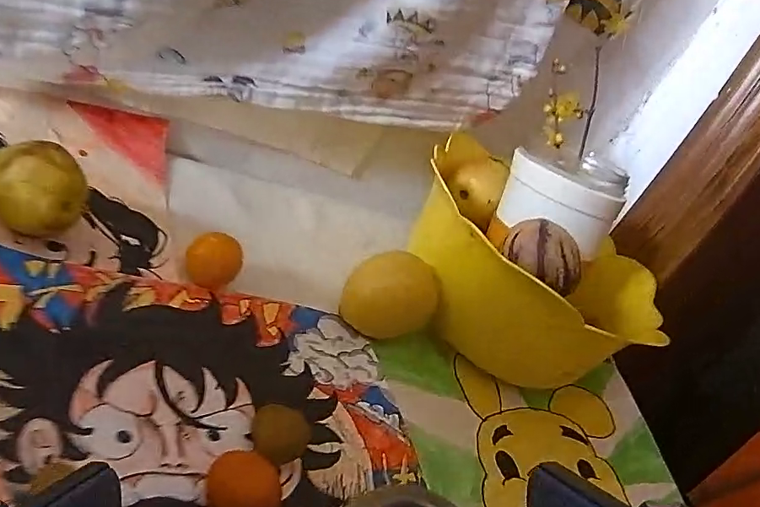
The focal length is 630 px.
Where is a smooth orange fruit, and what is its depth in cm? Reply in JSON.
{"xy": [215, 254], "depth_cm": 35.5}
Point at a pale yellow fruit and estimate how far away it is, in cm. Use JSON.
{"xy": [389, 295], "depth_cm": 38.2}
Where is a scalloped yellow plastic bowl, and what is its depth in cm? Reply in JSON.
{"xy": [529, 337], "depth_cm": 38.2}
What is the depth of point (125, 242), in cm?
36.2
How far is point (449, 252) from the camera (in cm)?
39.3
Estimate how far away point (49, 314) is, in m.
0.293
